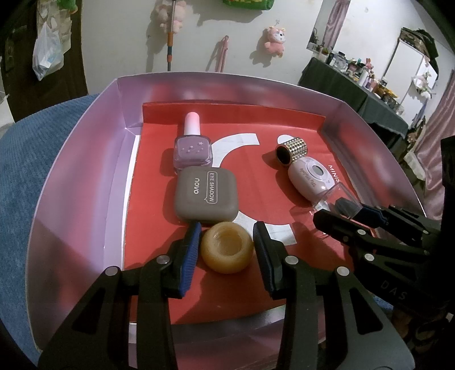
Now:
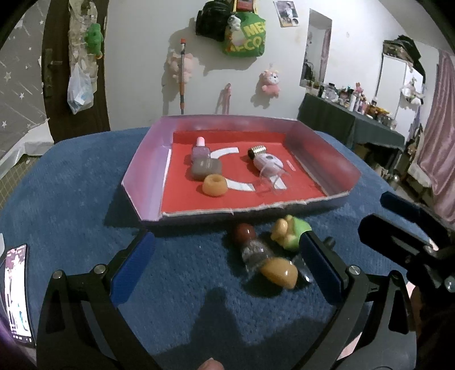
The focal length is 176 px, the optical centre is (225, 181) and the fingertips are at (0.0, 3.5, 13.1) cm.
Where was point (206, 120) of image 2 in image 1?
[201, 82]
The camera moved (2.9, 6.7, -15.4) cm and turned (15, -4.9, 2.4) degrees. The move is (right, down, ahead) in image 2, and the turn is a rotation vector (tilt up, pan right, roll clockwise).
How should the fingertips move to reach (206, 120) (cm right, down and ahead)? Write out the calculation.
In image 1: (201, 82)
Lens distortion: too large to triangulate
Estimated depth: about 34.3 cm
Right of the camera: about -4.0 cm
Down from the camera: about -12.6 cm
Offset = (right, down, depth) - fingertips = (-4.0, -12.6, 34.3) - (0.0, 3.5, 13.1) = (-4.0, -16.1, 21.2) cm
Is that point where the fingertips would close? no
